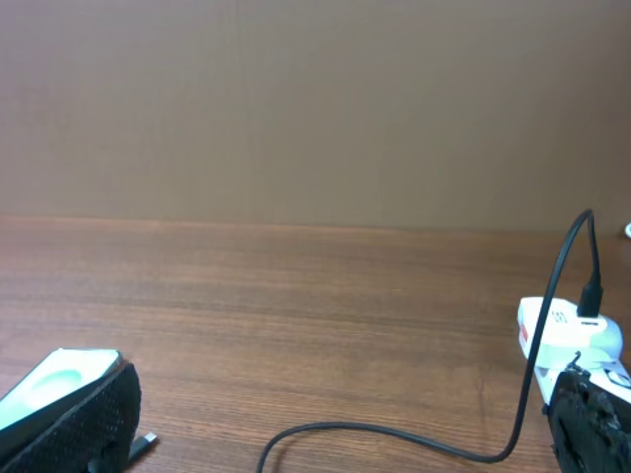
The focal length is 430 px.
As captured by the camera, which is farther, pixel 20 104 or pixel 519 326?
pixel 20 104

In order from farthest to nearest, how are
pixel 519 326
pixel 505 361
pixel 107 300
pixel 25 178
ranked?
pixel 25 178
pixel 107 300
pixel 519 326
pixel 505 361

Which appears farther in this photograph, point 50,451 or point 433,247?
point 433,247

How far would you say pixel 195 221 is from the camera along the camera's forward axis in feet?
2.312

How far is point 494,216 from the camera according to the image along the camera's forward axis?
0.610 meters

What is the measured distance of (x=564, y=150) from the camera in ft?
1.812

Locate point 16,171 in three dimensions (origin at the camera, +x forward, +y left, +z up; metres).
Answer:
(0.728, 0.487, 0.106)

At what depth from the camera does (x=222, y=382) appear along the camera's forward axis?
36.7 cm

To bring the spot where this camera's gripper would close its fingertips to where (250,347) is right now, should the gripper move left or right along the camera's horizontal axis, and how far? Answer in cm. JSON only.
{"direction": "left", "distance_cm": 6.7}

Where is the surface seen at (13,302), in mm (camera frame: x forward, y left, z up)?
(505, 341, -75)

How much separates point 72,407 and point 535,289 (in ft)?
1.615

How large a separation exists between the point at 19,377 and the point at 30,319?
0.318 ft

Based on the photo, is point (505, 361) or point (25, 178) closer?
point (505, 361)

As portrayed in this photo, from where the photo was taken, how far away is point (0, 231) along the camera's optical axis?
2.305 ft

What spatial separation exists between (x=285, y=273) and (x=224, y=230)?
0.581 feet

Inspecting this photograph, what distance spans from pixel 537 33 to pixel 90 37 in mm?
593

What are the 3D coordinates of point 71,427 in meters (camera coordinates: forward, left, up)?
(0.075, 0.041, -0.032)

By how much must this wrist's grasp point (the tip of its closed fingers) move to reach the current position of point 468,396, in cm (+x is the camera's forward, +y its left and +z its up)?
(24.1, -11.7, -9.4)

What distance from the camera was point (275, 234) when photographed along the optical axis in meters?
0.640

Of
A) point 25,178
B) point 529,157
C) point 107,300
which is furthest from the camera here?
point 25,178

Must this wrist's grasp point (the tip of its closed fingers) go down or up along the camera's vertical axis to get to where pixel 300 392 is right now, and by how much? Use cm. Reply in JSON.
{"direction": "down", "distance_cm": 9.3}

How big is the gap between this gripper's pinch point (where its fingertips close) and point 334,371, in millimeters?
289

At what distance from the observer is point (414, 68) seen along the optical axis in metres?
0.544

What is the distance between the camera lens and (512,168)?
0.576 meters

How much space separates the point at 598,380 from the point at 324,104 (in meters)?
0.452

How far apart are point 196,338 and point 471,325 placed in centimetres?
27.2

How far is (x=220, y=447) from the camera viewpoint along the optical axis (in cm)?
31.0
